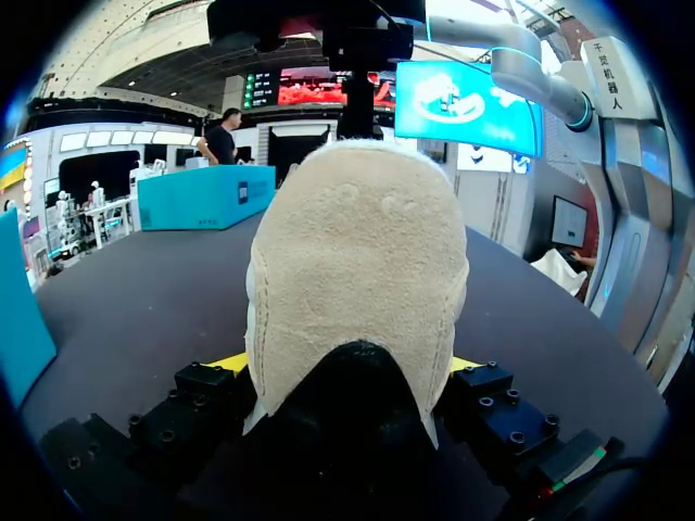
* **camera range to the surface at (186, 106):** 4.578m
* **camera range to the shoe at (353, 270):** 0.064m
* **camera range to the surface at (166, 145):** 4.459m
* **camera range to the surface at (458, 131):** 1.165m
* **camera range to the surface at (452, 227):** 0.066m
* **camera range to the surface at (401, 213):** 0.064m
